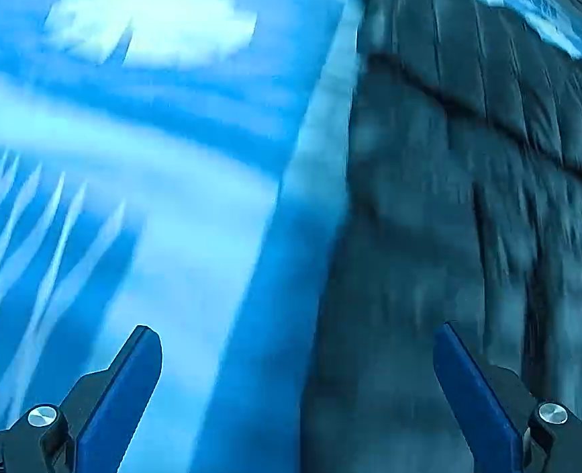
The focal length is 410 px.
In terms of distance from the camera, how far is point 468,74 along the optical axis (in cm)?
25.0

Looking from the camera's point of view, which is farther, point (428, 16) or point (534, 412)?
point (428, 16)

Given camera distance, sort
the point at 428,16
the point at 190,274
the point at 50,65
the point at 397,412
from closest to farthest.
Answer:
the point at 397,412, the point at 190,274, the point at 50,65, the point at 428,16

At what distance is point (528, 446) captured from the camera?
0.063 m

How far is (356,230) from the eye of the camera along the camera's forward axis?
182 mm

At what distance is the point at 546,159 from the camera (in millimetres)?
249

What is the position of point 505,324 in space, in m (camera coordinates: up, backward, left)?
(-0.044, -0.178, -0.104)

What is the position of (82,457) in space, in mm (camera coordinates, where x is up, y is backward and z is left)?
(-42, -63, 39)

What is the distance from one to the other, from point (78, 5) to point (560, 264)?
35.6 cm

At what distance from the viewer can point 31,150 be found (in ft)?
0.546

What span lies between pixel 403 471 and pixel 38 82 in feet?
0.835

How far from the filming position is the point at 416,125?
0.219 meters

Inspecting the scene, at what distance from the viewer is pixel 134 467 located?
120mm

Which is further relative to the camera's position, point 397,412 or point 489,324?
point 489,324

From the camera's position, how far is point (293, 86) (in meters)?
0.240

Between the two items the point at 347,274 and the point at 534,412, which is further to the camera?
the point at 347,274

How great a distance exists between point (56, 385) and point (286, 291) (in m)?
0.101

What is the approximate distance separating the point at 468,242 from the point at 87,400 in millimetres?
180

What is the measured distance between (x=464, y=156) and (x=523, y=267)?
0.071 metres

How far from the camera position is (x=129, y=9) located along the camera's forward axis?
0.237 metres

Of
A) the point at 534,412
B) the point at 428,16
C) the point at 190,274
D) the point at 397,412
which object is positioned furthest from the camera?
the point at 428,16

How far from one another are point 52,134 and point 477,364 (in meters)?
0.200

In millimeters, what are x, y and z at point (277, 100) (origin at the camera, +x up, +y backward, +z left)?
(79, -230, 8)
